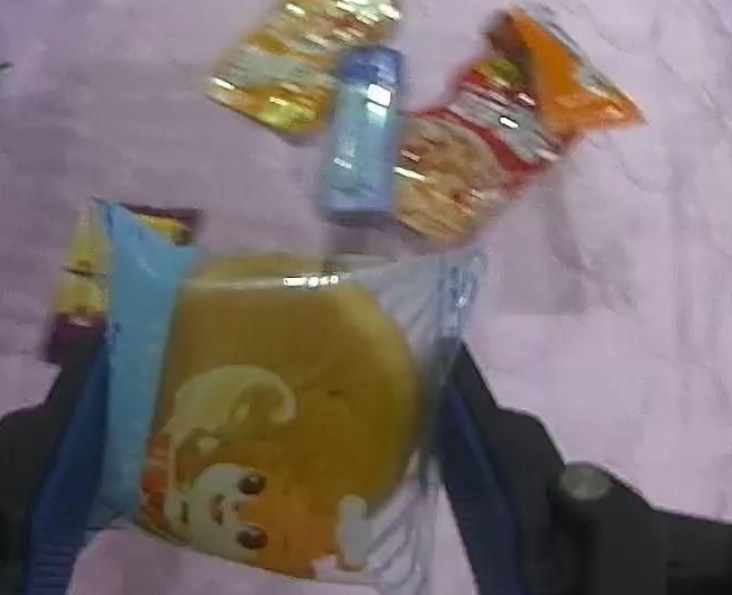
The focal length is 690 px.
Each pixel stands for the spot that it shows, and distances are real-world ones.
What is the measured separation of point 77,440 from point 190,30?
0.267 metres

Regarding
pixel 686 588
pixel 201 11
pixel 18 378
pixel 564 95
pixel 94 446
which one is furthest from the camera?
pixel 201 11

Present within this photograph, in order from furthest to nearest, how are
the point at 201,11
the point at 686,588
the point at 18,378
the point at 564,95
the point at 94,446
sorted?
the point at 201,11 > the point at 18,378 > the point at 564,95 > the point at 94,446 > the point at 686,588

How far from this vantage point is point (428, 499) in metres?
0.112

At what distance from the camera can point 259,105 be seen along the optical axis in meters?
0.290

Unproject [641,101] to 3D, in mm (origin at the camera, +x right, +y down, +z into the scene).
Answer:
(123, -80, 277)

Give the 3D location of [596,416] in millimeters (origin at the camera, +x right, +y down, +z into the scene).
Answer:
(86, 46, 243)

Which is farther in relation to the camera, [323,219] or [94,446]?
[323,219]

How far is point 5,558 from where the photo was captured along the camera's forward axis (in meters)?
0.066

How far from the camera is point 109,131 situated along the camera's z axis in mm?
294

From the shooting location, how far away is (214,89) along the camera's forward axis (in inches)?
11.60

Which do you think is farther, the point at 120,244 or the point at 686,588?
the point at 120,244

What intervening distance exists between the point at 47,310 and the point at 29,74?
5.16 inches

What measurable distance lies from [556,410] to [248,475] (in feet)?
0.555

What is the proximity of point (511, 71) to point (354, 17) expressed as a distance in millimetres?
78

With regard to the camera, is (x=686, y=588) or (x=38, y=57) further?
(x=38, y=57)

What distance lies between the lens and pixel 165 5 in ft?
1.025

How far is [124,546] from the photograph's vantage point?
0.793ft

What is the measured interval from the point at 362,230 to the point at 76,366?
0.596 ft

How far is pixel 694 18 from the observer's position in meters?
0.286

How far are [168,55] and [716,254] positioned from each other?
263mm

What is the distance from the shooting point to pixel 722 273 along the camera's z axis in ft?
0.829

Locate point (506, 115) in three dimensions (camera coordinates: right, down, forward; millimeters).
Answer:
(59, -73, 272)
